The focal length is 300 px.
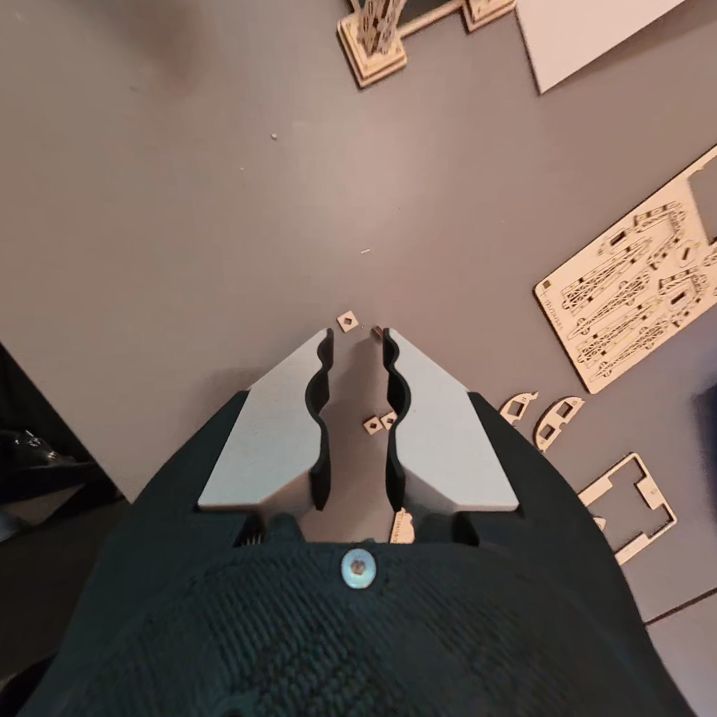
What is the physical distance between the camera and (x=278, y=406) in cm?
8.7

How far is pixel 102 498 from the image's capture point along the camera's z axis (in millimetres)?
347

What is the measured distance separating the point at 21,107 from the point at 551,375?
12.01 inches

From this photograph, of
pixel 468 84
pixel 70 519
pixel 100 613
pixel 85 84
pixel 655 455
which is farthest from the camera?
pixel 655 455

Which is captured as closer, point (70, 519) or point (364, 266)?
point (364, 266)

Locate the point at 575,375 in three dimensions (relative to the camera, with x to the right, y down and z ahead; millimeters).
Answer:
(146, 12, 203)

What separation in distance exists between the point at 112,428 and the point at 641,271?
327 millimetres

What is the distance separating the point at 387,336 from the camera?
0.410 feet

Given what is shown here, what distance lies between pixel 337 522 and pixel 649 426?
0.238 m

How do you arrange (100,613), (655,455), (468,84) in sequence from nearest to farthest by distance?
1. (100,613)
2. (468,84)
3. (655,455)

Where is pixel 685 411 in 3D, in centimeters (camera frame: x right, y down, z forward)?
(24.3, 3.9, 22.4)

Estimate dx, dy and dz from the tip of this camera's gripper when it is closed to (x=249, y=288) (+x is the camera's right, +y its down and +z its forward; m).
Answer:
(-0.058, -0.022, 0.007)

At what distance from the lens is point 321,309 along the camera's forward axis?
168mm

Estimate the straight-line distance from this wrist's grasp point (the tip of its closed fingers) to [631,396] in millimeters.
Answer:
207

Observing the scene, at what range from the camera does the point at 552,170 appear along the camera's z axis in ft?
0.549

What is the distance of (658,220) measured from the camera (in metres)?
0.181

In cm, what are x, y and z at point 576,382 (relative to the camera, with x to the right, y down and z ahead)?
(14.8, 1.6, 20.4)

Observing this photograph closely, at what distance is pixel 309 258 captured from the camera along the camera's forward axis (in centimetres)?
16.0

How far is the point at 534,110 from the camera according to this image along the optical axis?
6.23 inches

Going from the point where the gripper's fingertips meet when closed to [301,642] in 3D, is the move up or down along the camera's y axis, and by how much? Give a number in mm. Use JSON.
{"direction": "down", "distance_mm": 54}

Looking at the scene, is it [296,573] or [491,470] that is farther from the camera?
[491,470]

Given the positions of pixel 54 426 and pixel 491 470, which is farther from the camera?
pixel 54 426

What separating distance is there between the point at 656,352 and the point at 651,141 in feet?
0.428

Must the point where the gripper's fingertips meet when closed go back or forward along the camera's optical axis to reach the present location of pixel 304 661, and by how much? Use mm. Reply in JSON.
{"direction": "back", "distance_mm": 112}

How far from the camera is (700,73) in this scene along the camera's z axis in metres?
0.166

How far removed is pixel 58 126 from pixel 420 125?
0.164m

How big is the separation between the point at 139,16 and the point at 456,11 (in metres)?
0.141
